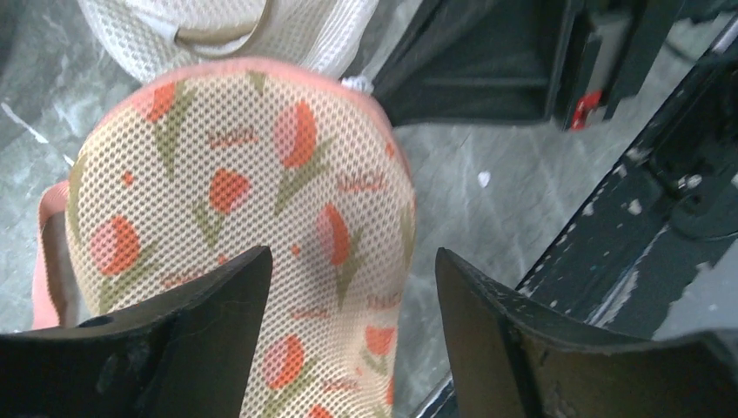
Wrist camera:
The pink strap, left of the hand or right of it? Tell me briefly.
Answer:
The pink strap? left.
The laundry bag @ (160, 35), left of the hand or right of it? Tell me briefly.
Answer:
The laundry bag @ (160, 35)? left.
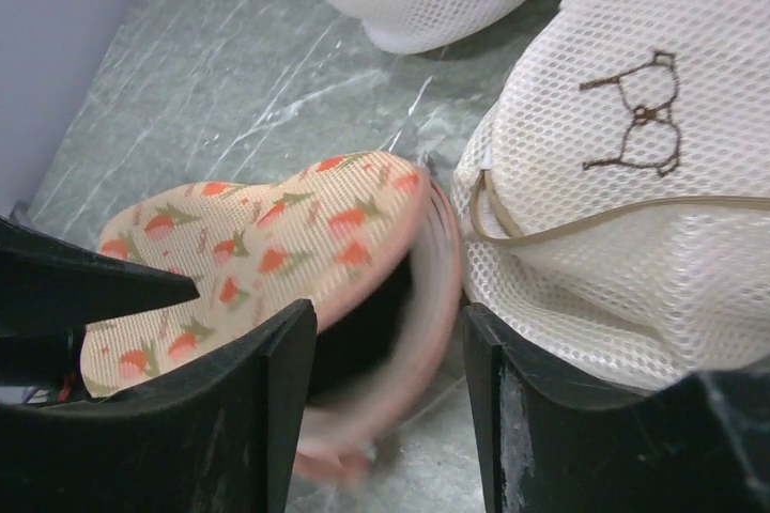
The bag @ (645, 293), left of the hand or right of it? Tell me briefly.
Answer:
The bag @ (645, 293)? right.
